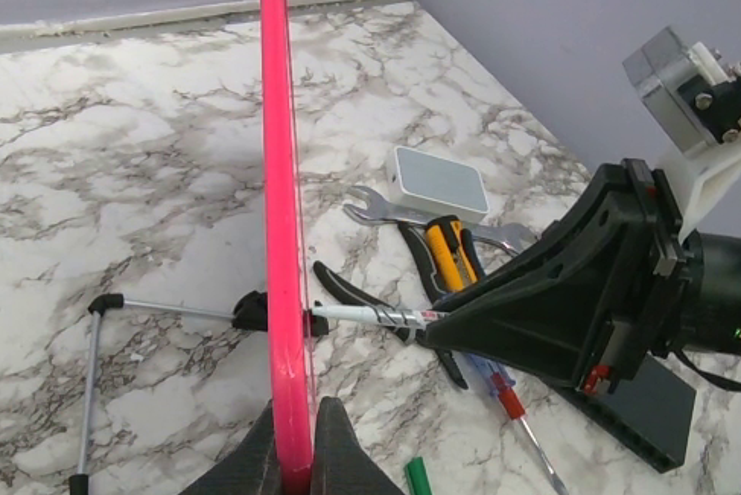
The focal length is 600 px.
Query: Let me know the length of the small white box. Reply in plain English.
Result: A ruler laid along the small white box would read about 108 mm.
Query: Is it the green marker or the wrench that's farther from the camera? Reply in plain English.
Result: Between the green marker and the wrench, the object deeper in the scene is the wrench.
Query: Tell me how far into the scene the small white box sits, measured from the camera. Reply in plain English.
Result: The camera is separated from the small white box by 595 mm.
